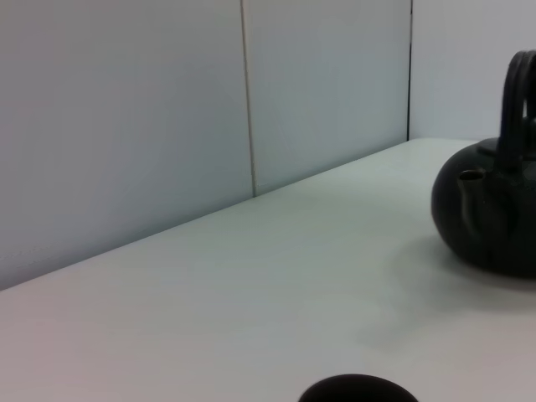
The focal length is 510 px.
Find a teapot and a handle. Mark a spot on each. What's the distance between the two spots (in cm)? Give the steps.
Teapot: at (492, 229), depth ≈ 34.0 cm
Handle: at (520, 94), depth ≈ 33.5 cm
Difference across the image ≈ 9.0 cm
Depth difference = 34.0 - 33.5 = 0.5 cm
Distance = sqrt(difference across the image^2 + depth difference^2) = sqrt(9.0^2 + 0.5^2) = 9.0 cm
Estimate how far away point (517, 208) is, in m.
0.334
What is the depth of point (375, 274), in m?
0.392
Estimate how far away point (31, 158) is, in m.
0.418
